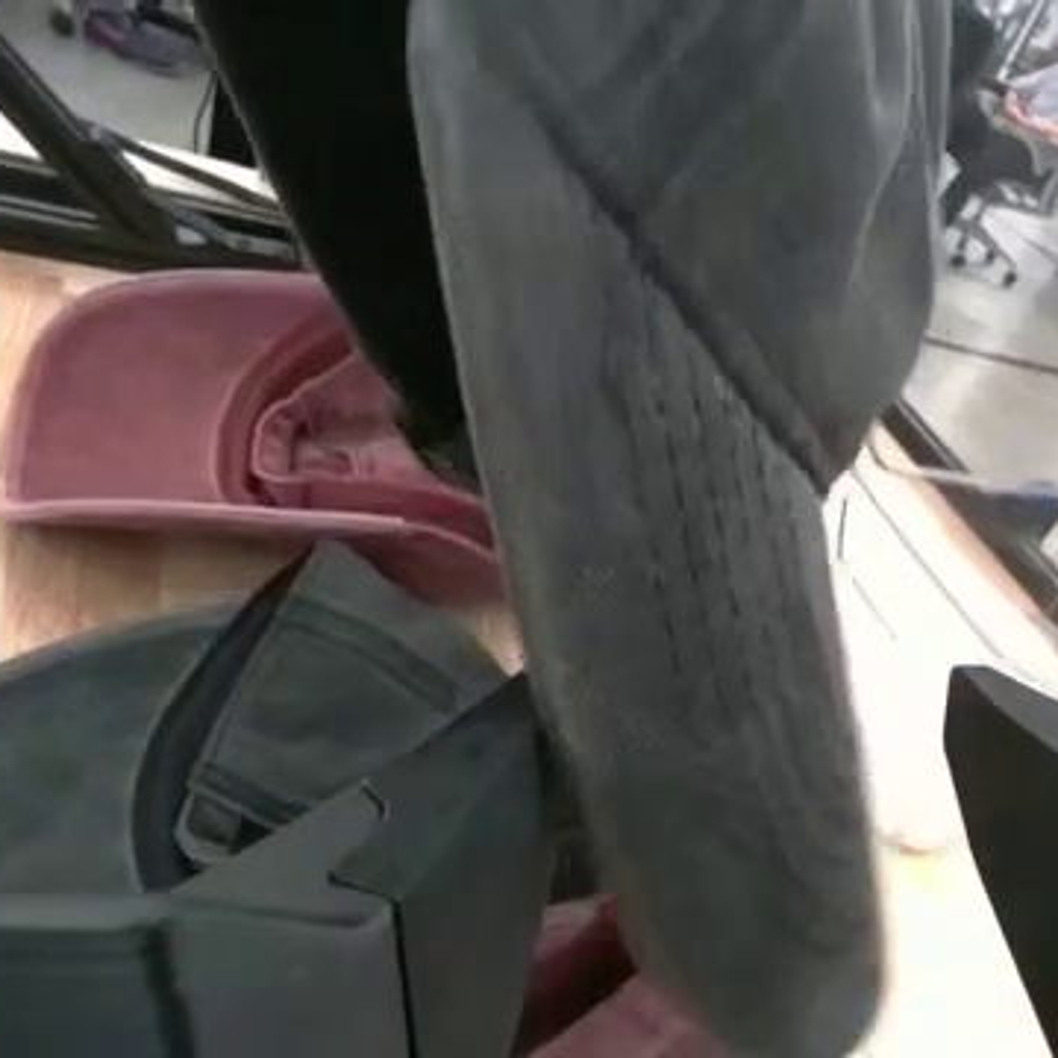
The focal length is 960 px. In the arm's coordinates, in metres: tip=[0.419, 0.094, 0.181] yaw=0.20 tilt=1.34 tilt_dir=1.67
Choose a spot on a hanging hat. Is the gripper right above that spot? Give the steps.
Hanging hat: pixel (695, 589)
Spot straight below the gripper: below the picture
Gap right in the picture ≈ -0.017 m
Gap up in the picture ≈ -0.011 m, after correcting for the viewing angle (in raw pixels, the point is above the landing spot)
Picture right, in the arm's axes = (cos(yaw), sin(yaw)) = (cos(0.20), sin(0.20)) = (0.980, 0.199)
Picture up, in the arm's axes = (-sin(yaw), cos(yaw)) = (-0.199, 0.980)
Move = gap right × picture right + gap up × picture up = -0.017 × (0.980, 0.199) + (-0.011) × (-0.199, 0.980) = (-0.014, -0.014) m
Goal = tip + move = (0.419, 0.094) + (-0.014, -0.014) = (0.405, 0.080) m
Length of the move = √((-0.014)² + (-0.014)²) = 0.01980 m
Lined up (within 0.02 m)? 0.01980 < 0.02, so yes
